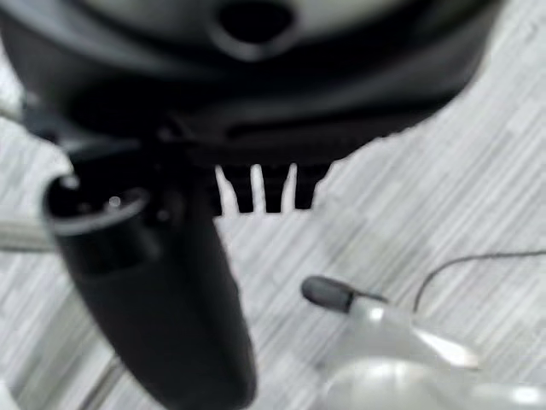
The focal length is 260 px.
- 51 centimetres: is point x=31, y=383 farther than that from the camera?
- Yes
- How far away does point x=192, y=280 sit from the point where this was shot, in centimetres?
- 7 centimetres
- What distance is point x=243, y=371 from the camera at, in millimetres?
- 88 millimetres
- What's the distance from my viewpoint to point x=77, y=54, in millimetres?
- 41 millimetres
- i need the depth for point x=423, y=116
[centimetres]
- 6 centimetres
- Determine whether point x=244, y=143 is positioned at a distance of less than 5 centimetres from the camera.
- No
